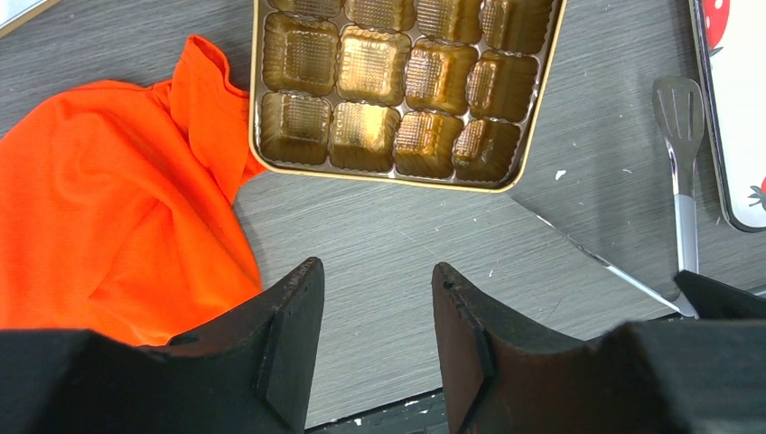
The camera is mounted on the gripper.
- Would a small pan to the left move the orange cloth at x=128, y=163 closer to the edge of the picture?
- No
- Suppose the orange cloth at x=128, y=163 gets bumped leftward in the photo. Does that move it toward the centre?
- No
